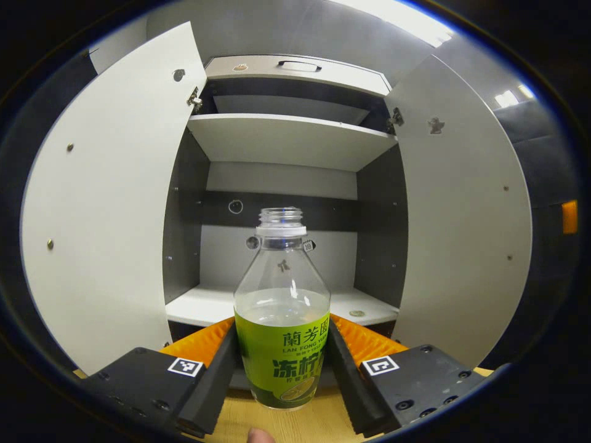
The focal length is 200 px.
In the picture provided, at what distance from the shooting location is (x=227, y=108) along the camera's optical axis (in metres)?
0.509

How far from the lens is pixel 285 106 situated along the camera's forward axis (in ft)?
1.696

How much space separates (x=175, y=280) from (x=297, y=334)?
1.216 ft

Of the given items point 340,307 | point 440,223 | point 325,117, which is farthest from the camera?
point 325,117

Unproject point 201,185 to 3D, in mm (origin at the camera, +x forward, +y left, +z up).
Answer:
(517, 271, 120)

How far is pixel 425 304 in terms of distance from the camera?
0.263 metres

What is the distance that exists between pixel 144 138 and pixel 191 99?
0.628 ft

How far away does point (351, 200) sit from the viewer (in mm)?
636

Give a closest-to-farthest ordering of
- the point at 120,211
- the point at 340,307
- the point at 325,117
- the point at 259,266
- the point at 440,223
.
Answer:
the point at 259,266 < the point at 120,211 < the point at 440,223 < the point at 340,307 < the point at 325,117

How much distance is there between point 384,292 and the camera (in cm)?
42.2

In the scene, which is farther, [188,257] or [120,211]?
[188,257]

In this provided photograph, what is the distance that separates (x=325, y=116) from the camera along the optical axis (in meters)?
0.566

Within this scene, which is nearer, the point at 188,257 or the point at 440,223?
the point at 440,223

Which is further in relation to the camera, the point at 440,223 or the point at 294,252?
the point at 440,223

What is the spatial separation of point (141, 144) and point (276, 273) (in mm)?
268

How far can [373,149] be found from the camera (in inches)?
18.69

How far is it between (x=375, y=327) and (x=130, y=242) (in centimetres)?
53.1

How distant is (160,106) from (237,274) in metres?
0.521

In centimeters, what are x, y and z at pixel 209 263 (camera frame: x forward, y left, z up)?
(53.8, 25.6, -14.2)

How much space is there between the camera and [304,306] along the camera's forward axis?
9.9 centimetres

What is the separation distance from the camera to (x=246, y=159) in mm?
578

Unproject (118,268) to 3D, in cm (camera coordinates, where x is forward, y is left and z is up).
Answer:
(16.1, 21.5, -6.6)

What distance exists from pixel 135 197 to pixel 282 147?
0.405 m
